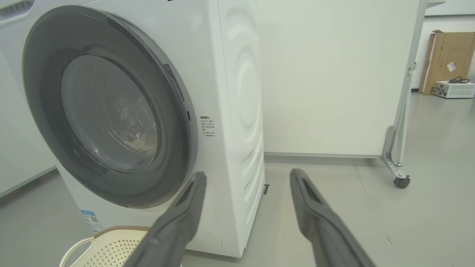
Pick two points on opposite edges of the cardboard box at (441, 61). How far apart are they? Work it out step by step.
True size ≈ 48.5 cm
Opposite edges: (425, 58), (469, 67)
Size in pixels = √((469 - 425)² + (67 - 58)²) = 45 px
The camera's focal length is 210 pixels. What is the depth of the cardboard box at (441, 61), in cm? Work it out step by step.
Distance = focal length × true size / size in pixels = 210 × 48.5 / 45 = 226.3 cm
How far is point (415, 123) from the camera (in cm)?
164.4
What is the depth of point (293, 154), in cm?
117.5
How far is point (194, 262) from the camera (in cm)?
67.7
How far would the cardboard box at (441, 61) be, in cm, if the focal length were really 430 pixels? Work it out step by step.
Distance = focal length × true size / size in pixels = 430 × 48.5 / 45 = 463.4 cm
